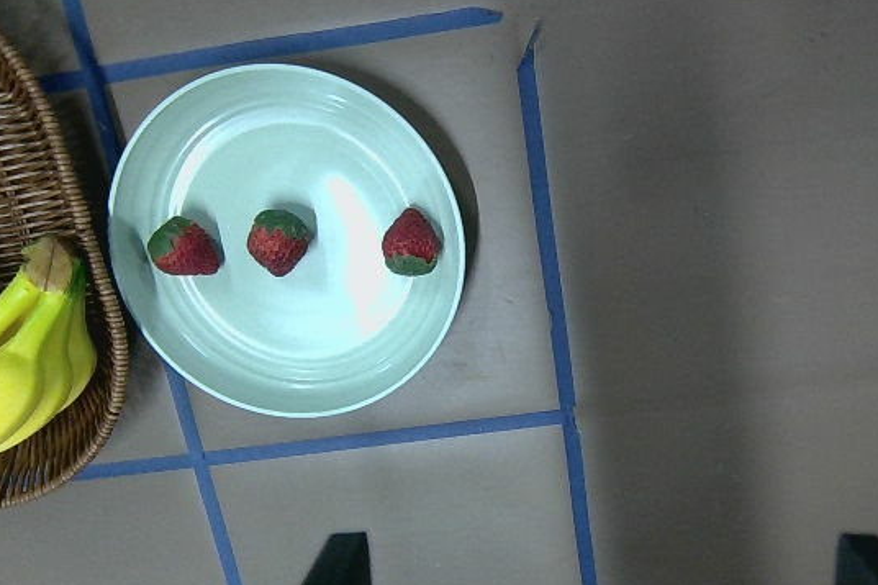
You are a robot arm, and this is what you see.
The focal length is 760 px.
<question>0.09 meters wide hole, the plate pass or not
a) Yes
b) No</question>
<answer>b</answer>
